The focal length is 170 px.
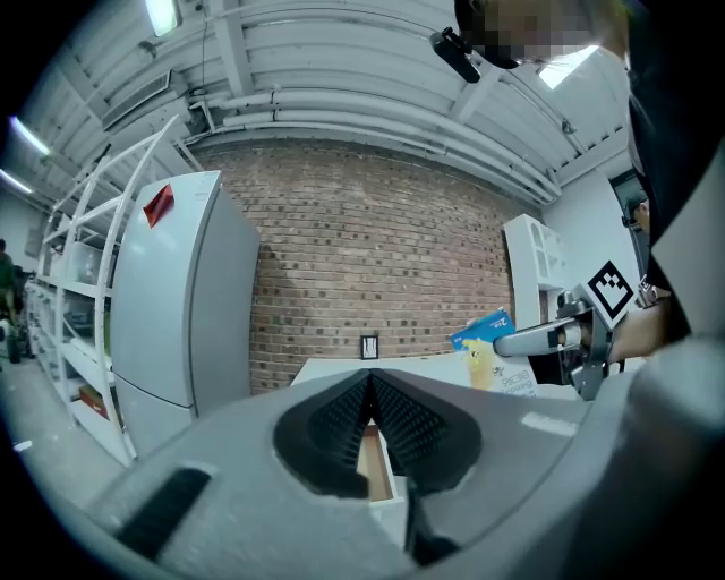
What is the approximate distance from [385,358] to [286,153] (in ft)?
5.903

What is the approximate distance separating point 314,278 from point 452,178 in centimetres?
163.5

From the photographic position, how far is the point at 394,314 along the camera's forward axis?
1.124 meters

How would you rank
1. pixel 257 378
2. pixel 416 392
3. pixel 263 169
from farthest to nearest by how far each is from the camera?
pixel 263 169 > pixel 257 378 > pixel 416 392

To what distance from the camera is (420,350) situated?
44.07 inches

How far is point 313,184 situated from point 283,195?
23.8cm

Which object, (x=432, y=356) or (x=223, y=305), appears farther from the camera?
(x=432, y=356)

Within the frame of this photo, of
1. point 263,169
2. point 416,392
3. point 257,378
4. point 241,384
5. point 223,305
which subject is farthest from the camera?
point 263,169

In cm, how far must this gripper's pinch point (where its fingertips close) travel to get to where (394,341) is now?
105.1

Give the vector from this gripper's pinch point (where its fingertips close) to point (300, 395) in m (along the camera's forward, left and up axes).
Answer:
(-0.041, 0.039, 0.002)

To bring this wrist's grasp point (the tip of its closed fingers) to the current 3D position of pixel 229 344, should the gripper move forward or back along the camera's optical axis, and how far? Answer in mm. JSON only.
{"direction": "forward", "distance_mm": 546}

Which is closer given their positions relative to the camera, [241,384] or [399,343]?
[241,384]

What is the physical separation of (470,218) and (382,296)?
116.0 cm

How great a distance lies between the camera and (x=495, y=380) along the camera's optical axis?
18.4 centimetres

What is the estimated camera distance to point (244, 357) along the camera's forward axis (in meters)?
0.791

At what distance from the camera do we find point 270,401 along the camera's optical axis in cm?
6.1

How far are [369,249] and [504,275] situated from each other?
134.3 centimetres

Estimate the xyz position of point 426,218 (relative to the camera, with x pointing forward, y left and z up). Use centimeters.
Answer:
(129.0, -48.8, 56.0)

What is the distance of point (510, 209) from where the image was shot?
5.215ft

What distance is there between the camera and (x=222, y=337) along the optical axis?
0.606m

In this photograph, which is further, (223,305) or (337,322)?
(337,322)

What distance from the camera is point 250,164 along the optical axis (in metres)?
1.077

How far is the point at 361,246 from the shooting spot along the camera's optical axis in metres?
1.149

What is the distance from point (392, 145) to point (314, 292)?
1.534 m

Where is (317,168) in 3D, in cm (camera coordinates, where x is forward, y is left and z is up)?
(117.9, 39.1, 95.2)

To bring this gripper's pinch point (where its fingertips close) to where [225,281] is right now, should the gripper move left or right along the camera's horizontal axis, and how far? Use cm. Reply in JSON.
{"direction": "left", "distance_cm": 63.3}

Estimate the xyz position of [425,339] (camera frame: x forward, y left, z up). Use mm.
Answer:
(1138, -415, -373)
